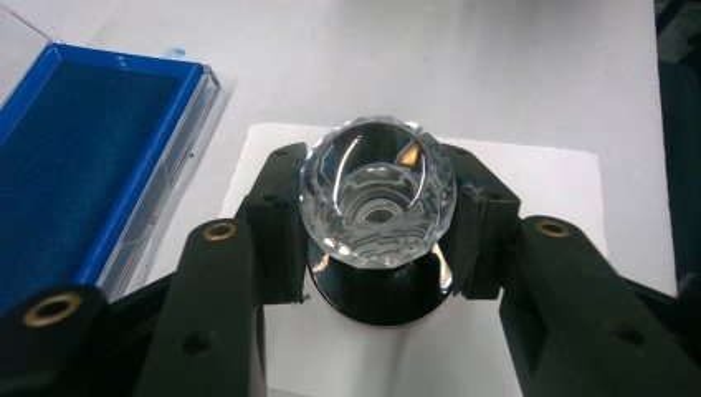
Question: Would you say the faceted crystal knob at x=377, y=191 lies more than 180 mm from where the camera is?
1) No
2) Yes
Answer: 1

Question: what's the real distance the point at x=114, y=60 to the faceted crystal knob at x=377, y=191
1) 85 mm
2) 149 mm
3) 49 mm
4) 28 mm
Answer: 2

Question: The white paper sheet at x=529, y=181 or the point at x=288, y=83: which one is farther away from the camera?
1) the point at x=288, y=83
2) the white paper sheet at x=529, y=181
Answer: 1

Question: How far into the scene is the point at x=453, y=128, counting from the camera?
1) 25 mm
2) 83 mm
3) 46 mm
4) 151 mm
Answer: 4

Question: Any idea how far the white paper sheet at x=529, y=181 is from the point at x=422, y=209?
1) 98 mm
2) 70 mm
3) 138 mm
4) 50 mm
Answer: 2

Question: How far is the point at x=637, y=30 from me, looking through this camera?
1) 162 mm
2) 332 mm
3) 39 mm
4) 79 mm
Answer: 1

